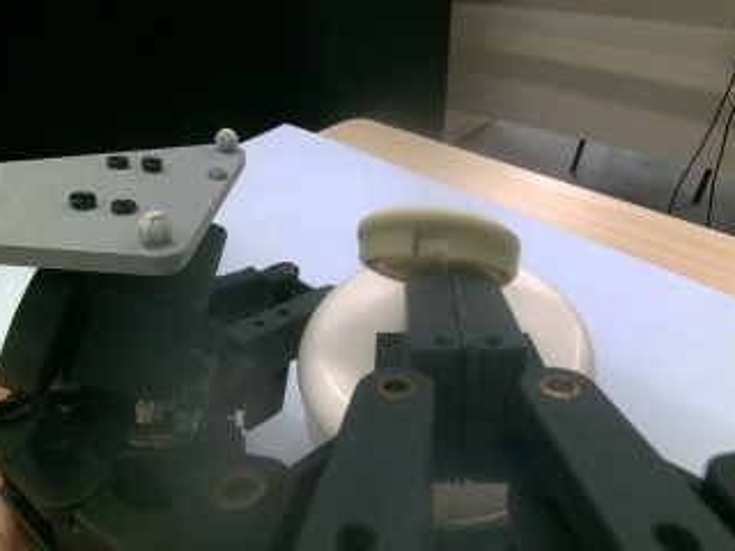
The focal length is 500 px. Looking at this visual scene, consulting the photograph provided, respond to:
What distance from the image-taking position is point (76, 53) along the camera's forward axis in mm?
673

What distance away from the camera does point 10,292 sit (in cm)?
35.5

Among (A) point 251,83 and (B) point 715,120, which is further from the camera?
(B) point 715,120

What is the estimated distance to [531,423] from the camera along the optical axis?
6.5cm

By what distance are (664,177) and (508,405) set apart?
5.782ft

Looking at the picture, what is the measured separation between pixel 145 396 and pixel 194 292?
25mm

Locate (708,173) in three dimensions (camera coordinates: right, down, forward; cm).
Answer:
(106.0, -31.8, 147.2)

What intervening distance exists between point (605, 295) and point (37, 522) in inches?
11.34

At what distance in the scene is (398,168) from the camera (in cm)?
45.1

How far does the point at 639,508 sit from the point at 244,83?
2.928 ft

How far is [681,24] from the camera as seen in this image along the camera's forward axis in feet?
3.62

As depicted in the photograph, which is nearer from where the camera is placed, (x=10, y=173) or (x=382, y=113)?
(x=10, y=173)

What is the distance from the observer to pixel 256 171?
1.542ft

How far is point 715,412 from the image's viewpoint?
227 mm

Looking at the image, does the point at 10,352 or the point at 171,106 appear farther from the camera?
the point at 171,106

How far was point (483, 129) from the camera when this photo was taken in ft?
6.36

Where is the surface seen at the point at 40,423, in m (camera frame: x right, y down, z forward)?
(-0.071, 0.032, 0.113)
